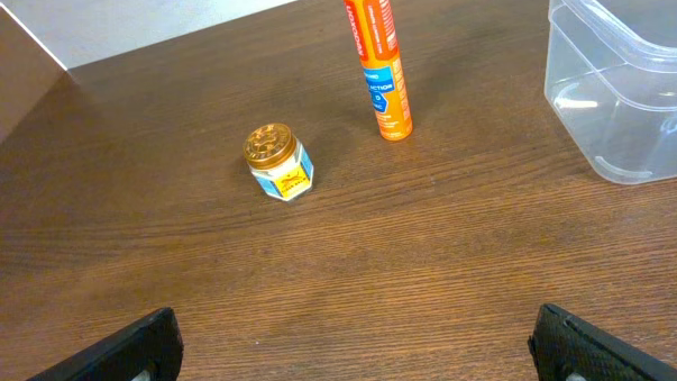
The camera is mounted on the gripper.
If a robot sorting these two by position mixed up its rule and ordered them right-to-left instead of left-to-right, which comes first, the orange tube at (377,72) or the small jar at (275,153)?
the orange tube
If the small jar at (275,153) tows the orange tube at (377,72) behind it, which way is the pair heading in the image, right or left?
left
